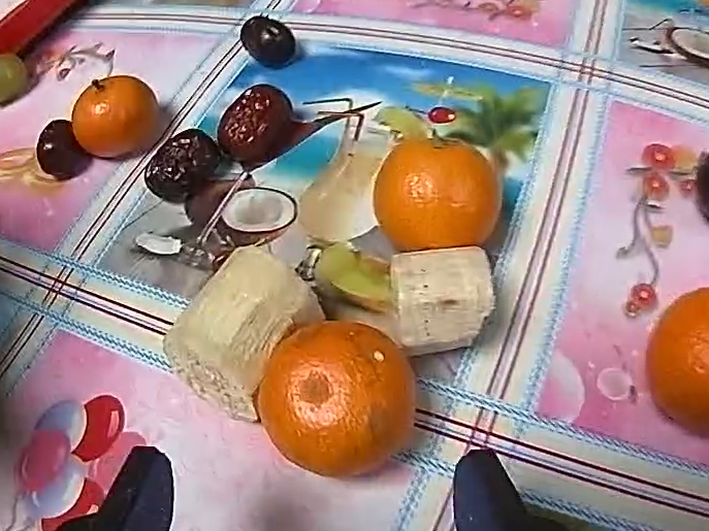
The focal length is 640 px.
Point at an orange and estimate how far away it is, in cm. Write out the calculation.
Pixel: (335, 391)
Endpoints: (257, 399), (414, 399)
Size in pixels = 414 - 257 = 157 px
Physical size ≈ 3.6 cm
Depth = focal length · physical size / size in pixels = 640 · 3.6 / 157 = 14.7 cm
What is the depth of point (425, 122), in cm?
21.7
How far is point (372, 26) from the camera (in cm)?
25.3
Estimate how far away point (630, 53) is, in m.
0.220
